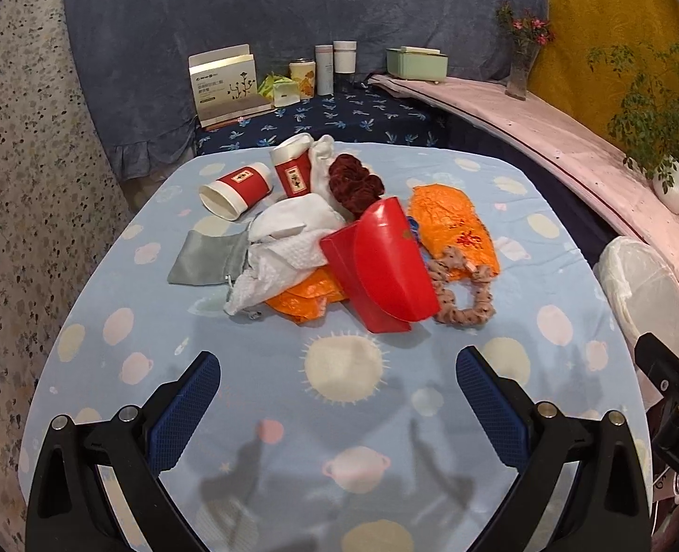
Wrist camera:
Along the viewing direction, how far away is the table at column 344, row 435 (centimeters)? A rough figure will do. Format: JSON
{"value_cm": 18}
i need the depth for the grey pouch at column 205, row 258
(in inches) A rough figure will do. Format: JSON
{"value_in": 11}
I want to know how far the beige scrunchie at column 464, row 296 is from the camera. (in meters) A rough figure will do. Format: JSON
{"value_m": 0.26}
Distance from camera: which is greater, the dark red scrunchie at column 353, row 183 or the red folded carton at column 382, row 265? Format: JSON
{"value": "dark red scrunchie"}
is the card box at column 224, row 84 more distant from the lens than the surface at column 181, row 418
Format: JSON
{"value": true}
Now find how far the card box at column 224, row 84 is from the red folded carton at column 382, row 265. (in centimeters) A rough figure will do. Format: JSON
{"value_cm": 85}
